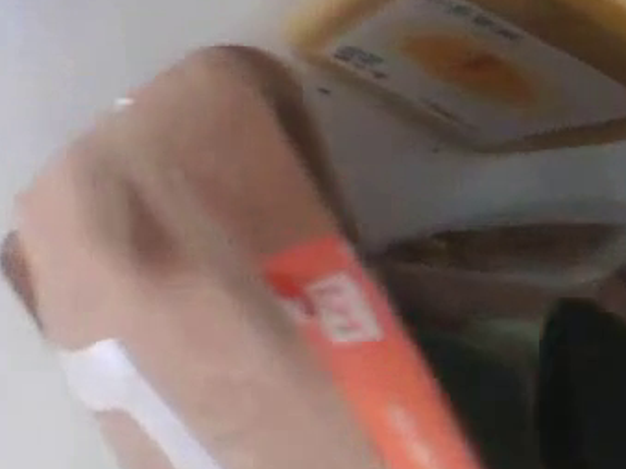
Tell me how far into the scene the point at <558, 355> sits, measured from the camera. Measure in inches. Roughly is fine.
5 inches
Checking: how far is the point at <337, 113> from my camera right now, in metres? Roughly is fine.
0.29 metres
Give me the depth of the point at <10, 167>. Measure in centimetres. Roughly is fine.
26 centimetres
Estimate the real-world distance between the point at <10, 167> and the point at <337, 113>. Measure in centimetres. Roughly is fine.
10 centimetres
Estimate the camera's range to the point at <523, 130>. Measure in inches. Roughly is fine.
10 inches
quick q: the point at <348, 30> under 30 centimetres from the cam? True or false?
true
